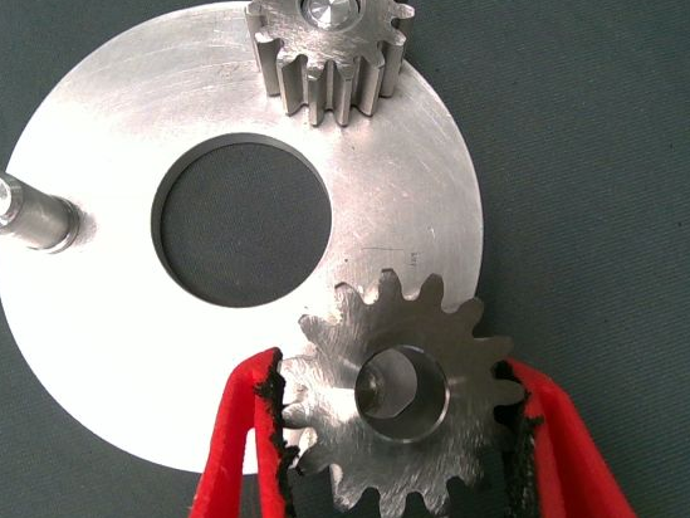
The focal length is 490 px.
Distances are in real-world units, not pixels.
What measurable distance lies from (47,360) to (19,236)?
3.4 cm

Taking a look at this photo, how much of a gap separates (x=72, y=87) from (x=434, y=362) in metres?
0.126

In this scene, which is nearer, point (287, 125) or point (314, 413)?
point (314, 413)

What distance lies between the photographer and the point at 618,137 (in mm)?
148

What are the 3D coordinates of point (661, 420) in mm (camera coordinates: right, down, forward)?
(89, 45, 137)

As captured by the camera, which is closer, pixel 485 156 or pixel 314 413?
pixel 314 413

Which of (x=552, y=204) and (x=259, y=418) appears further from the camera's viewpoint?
(x=552, y=204)

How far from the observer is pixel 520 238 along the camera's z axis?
141 millimetres

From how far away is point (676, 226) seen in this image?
145 mm

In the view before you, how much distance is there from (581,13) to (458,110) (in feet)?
0.175

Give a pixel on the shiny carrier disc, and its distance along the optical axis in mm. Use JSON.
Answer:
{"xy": [93, 328], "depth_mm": 127}

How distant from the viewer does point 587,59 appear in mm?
151

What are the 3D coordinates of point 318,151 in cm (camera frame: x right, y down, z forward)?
(-0.7, -3.0, 13.6)

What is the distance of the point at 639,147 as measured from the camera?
0.485ft

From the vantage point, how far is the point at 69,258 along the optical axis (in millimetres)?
129

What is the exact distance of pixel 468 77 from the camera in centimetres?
14.8

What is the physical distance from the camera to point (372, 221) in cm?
13.5

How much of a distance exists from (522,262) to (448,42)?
0.232 feet
